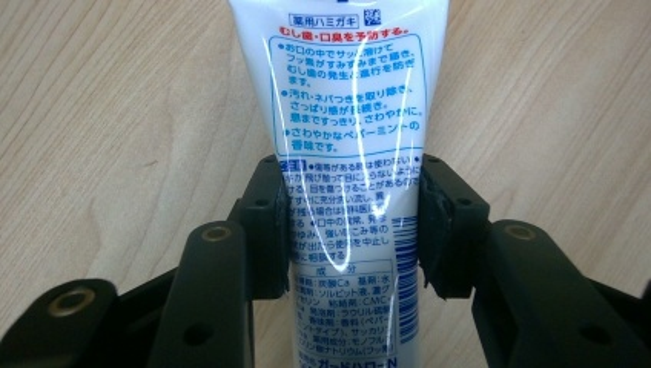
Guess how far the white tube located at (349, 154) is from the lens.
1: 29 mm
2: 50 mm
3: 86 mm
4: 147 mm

3: 86 mm

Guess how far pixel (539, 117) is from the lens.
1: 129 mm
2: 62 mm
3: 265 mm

1: 129 mm

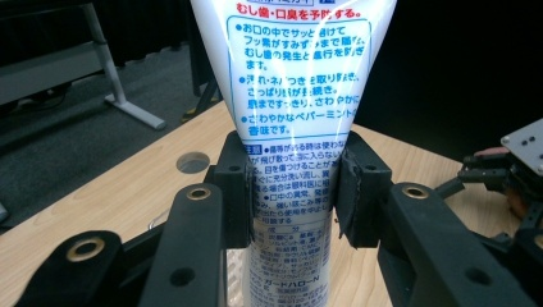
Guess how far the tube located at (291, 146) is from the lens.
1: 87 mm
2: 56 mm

1: 87 mm

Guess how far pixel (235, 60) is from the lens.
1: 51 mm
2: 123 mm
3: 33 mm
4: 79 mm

4: 79 mm

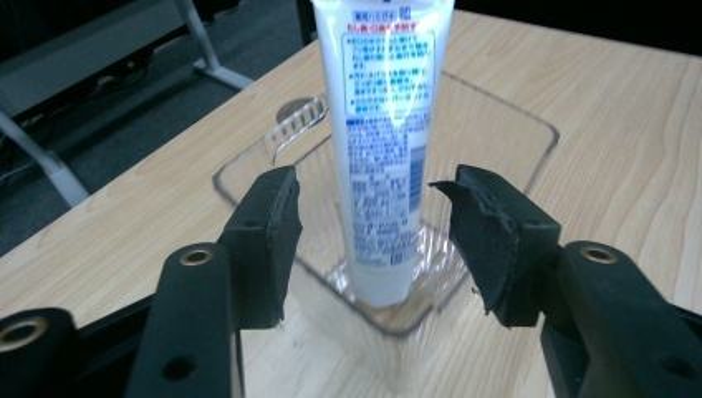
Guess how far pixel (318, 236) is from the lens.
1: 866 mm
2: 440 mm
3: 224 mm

3: 224 mm

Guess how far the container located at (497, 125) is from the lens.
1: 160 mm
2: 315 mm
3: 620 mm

1: 160 mm

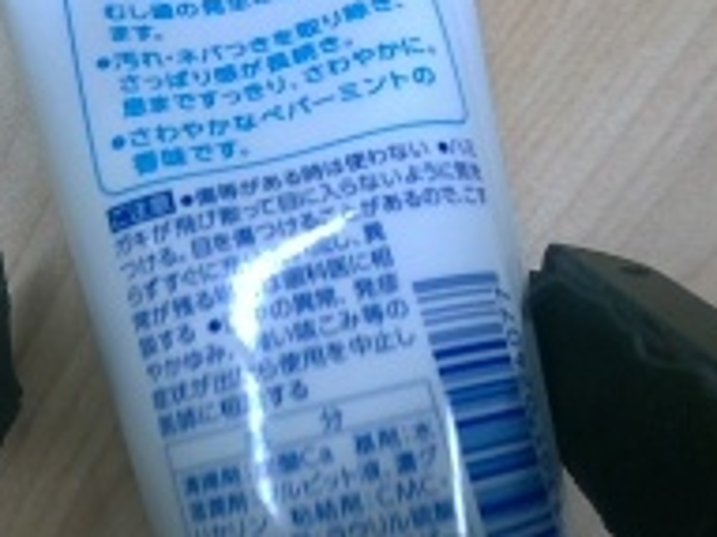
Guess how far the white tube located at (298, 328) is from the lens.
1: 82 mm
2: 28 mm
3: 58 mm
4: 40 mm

1: 82 mm

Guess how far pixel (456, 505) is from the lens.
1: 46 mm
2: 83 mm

2: 83 mm

